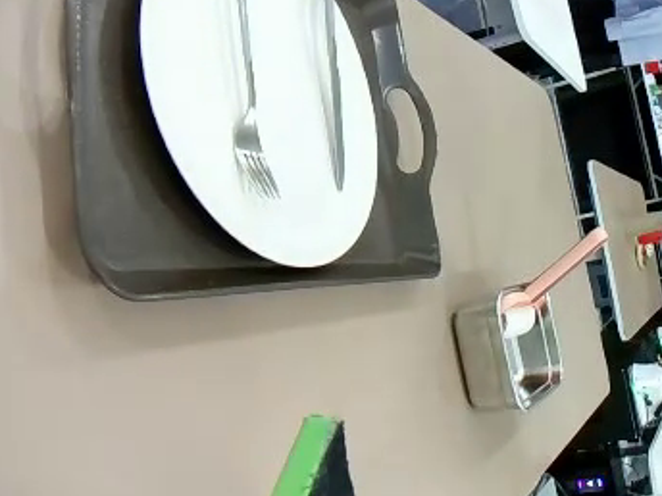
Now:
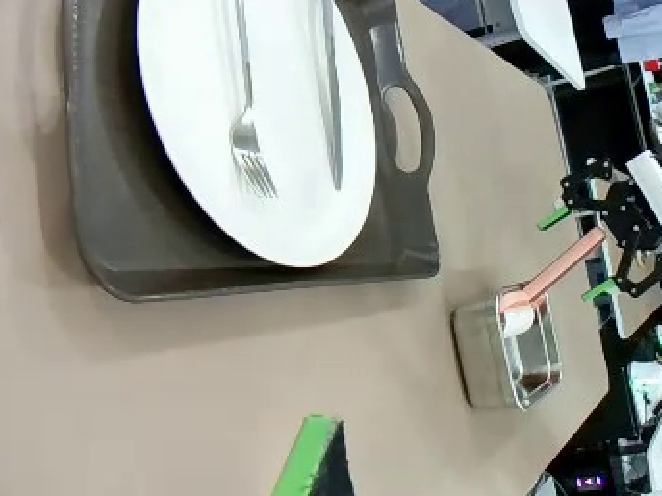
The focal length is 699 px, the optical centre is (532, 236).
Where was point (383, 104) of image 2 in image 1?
[385, 105]
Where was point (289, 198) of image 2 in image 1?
[291, 198]
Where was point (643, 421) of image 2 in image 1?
[644, 423]
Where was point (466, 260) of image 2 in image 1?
[468, 261]
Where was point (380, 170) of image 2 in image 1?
[381, 170]
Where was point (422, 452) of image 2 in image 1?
[423, 452]
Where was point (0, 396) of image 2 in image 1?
[3, 395]
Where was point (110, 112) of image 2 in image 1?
[113, 112]
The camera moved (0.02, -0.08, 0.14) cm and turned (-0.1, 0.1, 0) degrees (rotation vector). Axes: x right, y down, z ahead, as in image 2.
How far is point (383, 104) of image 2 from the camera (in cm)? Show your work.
In image 1: (385, 105)
Lens distortion: small
Corrected for the turn = (385, 105) rotated by (0.1, -0.1, 0) degrees = (384, 104)
Parallax in x = 384 - 383 = 1 px, too small to triangulate
Depth by eye: about 63.0 cm
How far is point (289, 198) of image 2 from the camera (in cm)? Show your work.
In image 1: (291, 198)
Lens distortion: too large to triangulate
Depth by eye: about 44.9 cm
